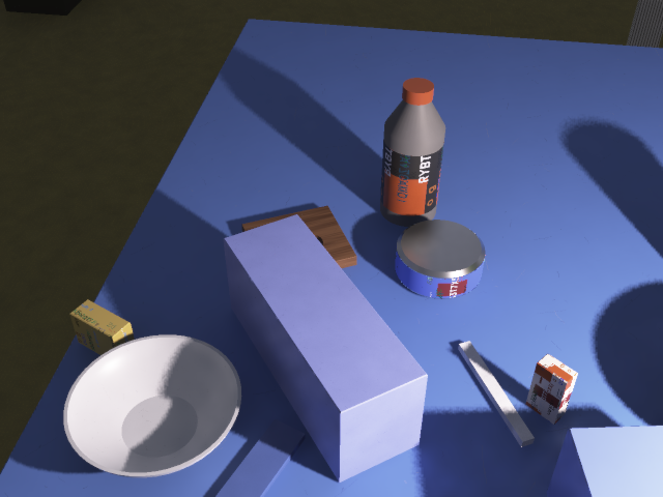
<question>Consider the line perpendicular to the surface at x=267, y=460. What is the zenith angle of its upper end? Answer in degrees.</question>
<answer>0°.</answer>
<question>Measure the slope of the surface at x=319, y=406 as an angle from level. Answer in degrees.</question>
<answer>90°.</answer>
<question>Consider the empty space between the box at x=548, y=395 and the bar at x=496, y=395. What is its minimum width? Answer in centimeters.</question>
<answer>1.4 cm.</answer>
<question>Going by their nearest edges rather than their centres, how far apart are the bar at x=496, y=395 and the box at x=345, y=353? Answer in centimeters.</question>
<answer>7.5 cm.</answer>
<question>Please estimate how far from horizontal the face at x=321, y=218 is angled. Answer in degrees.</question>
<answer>0°.</answer>
